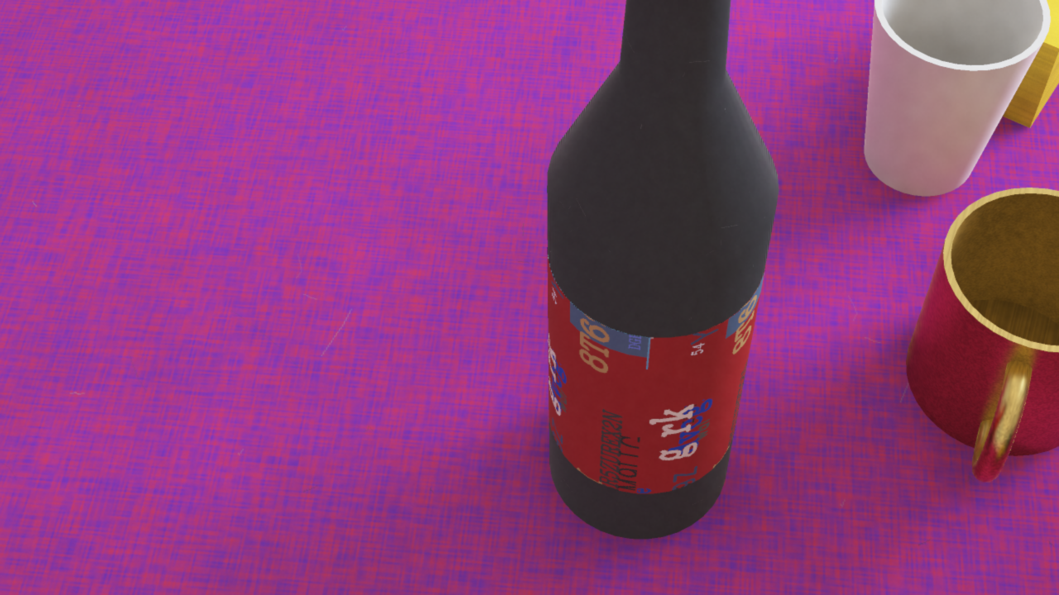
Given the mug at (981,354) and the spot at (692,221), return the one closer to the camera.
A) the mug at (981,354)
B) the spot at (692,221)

B

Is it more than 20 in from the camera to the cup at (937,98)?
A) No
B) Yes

B

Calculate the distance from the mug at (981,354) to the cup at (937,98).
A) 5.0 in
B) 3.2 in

A

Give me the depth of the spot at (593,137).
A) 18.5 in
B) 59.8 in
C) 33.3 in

A

